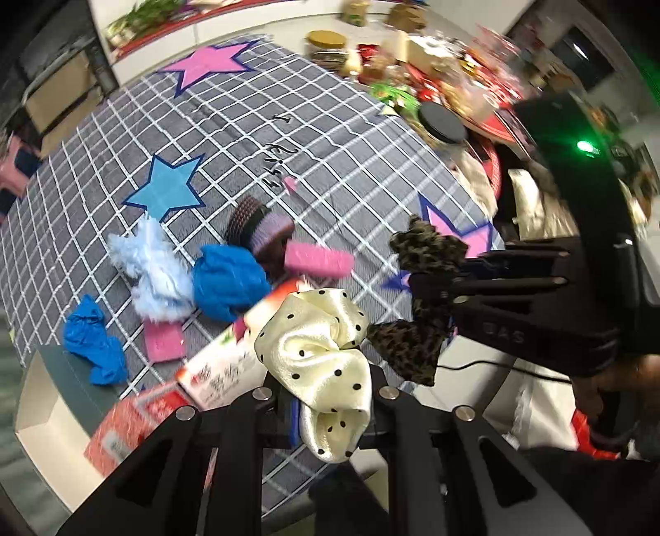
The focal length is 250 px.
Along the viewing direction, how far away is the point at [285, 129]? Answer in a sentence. I'd say 320 millimetres.
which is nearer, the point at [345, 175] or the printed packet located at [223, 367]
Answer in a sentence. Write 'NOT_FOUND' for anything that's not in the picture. I'd say the printed packet located at [223, 367].
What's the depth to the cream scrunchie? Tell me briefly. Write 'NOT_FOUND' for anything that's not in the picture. Roughly 84 millimetres from the viewpoint.
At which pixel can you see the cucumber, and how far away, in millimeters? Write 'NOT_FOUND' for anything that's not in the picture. NOT_FOUND
